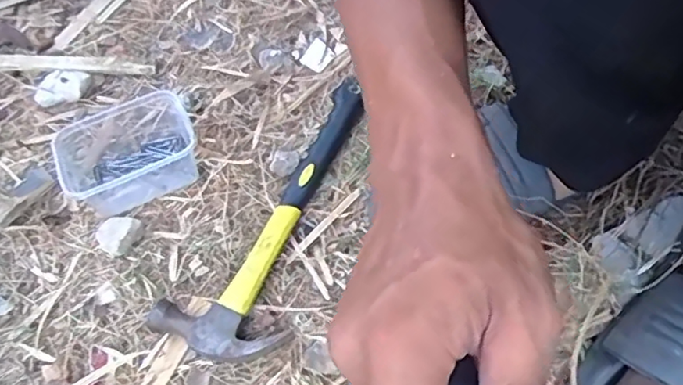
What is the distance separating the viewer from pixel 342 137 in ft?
1.598

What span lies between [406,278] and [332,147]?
0.970 feet

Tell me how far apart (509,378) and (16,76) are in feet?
1.762

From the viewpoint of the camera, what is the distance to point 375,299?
0.194 metres

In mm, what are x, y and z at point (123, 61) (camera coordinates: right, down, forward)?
(-208, -125, 540)

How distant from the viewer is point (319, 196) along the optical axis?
465 mm

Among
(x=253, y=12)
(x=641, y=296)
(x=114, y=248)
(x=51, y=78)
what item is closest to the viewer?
(x=641, y=296)

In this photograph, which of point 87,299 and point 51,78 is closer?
point 87,299

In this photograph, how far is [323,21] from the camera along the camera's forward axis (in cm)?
57.2

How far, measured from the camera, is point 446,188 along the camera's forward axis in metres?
0.213

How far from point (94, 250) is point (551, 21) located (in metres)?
0.374

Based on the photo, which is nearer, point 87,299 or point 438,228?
point 438,228

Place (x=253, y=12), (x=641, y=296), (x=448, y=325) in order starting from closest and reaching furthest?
(x=448, y=325)
(x=641, y=296)
(x=253, y=12)

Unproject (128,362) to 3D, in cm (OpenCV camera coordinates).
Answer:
(-15.1, 12.1, 40.2)

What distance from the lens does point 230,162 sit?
475 millimetres

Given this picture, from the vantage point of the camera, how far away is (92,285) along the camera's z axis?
43.5cm

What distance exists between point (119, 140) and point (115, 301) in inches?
5.99

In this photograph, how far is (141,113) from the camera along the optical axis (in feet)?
1.677

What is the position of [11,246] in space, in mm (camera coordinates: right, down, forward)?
(-264, 43, 452)

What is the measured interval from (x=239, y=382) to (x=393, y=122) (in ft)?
0.788

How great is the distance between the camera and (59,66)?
1.719 ft

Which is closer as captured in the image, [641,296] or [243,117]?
[641,296]

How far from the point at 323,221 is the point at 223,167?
0.309 ft
